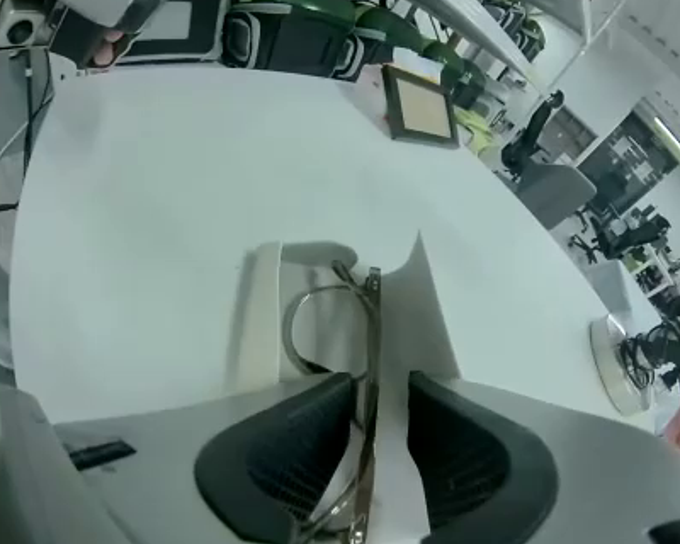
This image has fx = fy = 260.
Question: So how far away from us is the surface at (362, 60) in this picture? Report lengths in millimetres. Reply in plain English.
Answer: The camera sees the surface at (362, 60) at a depth of 566 mm.

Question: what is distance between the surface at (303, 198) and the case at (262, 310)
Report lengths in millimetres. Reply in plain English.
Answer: The estimated distance from the case at (262, 310) to the surface at (303, 198) is 106 mm.

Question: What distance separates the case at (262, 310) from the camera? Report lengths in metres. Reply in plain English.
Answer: From where the picture was taken, the case at (262, 310) is about 0.132 m away.

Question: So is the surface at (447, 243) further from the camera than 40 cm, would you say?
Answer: no

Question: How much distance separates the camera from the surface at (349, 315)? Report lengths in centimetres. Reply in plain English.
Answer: The range from the camera to the surface at (349, 315) is 15.8 cm.

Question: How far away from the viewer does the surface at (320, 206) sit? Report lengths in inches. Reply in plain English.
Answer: The depth of the surface at (320, 206) is 8.0 in.

